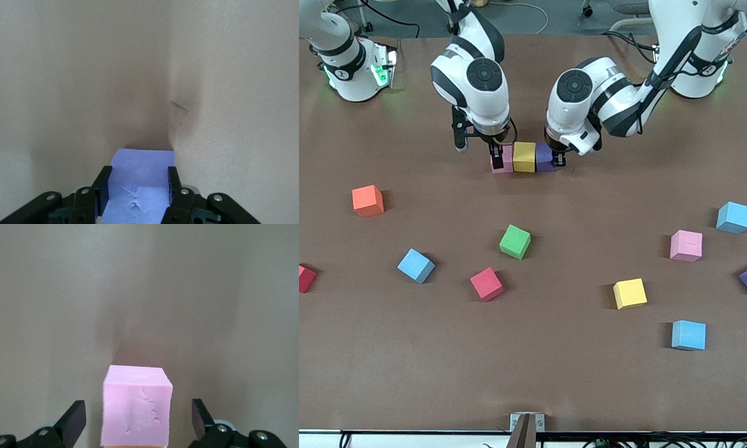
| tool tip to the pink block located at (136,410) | 0.6 inches |
